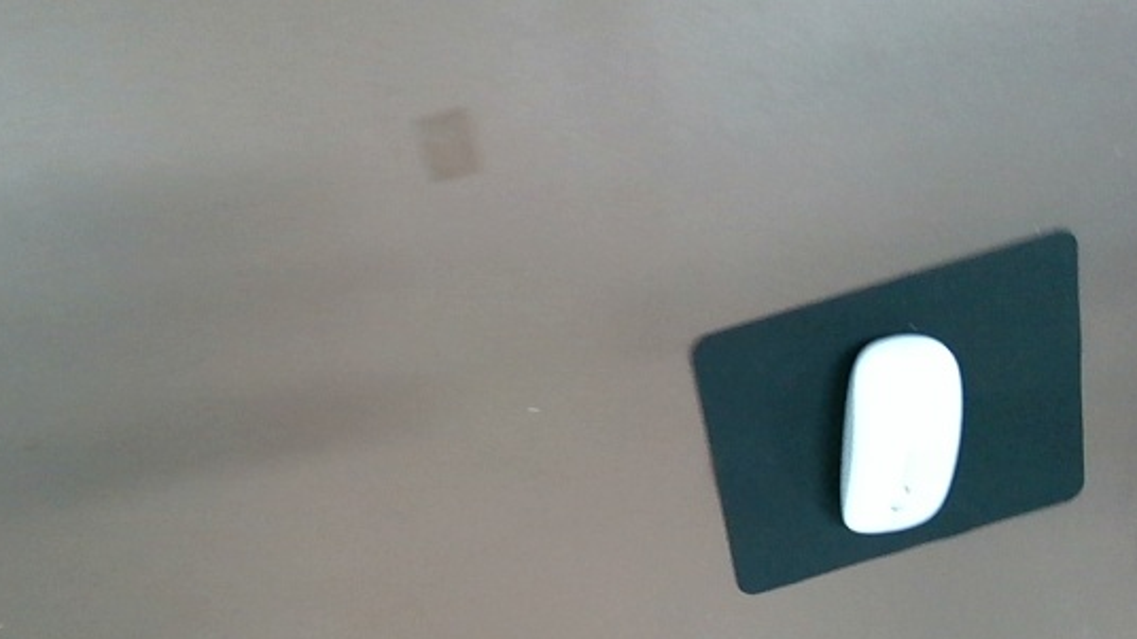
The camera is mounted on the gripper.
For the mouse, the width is 6.1 cm.
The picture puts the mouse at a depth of 42.5 cm.
